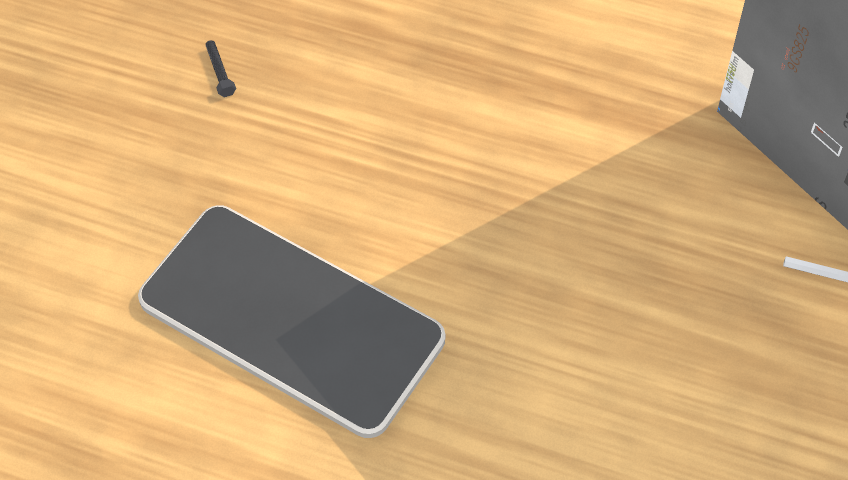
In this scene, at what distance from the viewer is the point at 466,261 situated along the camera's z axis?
0.812 m

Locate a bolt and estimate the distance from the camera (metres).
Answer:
[220,72], 0.872 metres

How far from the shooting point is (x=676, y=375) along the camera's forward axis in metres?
0.775

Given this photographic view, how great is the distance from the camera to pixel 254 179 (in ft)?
2.762

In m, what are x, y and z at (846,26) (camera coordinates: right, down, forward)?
(0.201, -0.102, 0.724)

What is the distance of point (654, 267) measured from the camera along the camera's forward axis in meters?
0.809

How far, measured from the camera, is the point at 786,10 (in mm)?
756

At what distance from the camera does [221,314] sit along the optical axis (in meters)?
0.788

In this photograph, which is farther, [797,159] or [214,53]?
[214,53]

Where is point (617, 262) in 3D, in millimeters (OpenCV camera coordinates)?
(103, 12, 811)

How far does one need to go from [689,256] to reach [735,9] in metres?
0.176

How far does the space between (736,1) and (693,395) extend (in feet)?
0.865

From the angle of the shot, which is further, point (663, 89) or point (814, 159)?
point (663, 89)

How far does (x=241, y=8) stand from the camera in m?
0.907

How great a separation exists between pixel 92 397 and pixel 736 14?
0.432 m

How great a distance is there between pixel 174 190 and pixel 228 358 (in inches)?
4.45

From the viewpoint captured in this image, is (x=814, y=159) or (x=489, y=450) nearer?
(x=489, y=450)

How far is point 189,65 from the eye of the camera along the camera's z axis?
0.885 m
